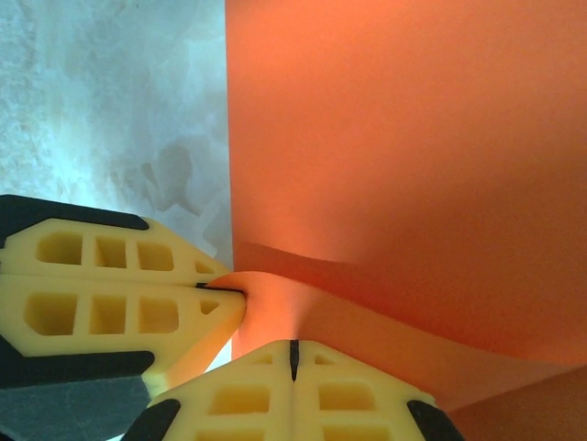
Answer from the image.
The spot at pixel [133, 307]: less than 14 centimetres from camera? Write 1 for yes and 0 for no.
1
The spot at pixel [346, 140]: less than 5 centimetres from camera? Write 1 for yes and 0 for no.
0
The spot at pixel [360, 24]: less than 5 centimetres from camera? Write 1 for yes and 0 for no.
0
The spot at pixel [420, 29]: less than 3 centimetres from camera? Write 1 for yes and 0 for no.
0
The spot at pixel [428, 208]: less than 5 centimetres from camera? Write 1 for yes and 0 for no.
0
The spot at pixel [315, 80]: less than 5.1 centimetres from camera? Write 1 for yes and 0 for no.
0
